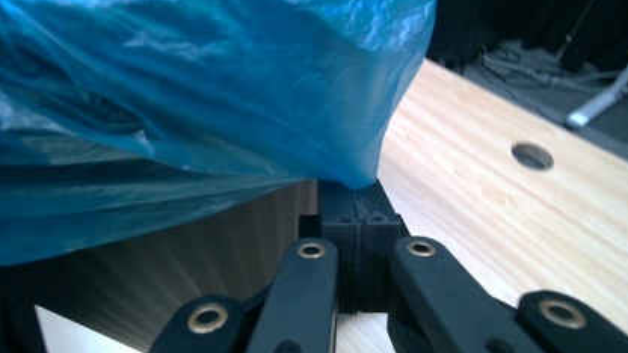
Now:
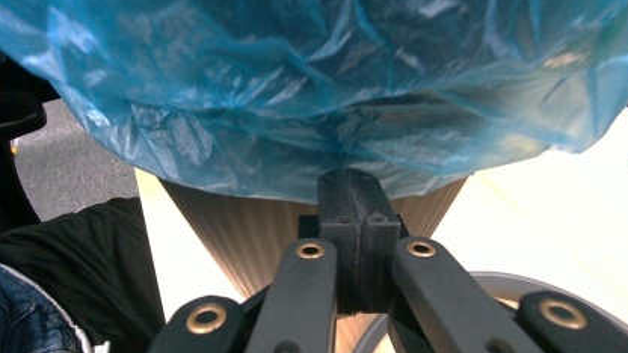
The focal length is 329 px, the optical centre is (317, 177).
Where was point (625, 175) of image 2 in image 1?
[506, 164]
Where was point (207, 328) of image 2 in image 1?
on the gripper
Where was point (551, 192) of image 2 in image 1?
[448, 189]
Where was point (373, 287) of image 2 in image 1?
on the gripper
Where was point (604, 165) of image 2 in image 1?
[490, 157]
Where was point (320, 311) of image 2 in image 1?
on the gripper
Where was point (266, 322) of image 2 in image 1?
on the gripper
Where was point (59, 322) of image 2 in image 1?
out of view
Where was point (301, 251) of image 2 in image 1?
on the gripper
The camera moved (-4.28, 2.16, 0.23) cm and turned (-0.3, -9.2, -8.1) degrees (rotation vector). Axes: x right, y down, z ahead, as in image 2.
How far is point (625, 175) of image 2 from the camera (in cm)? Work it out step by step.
Same point in image 1: (506, 164)
Lens distortion: small
Without the rotation = (506, 164) rotated by (0.3, 9.2, 8.1) degrees = (584, 195)
Shift in x = 584 - 625 = -41 px
Pixels from centre = 584 - 317 = 267 px
Depth = (focal length * move right - pixels from centre * move ahead) / shift = (329 * (-4.28) - 267 * 0.23) / (-41) = (-1408.12 - 61.41) / (-41) = -1469.53 / (-41) = 35.8 cm
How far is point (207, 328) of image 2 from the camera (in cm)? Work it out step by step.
Same point in image 1: it moves with the camera, so can't triangulate
Depth by eye: about 5.5 cm
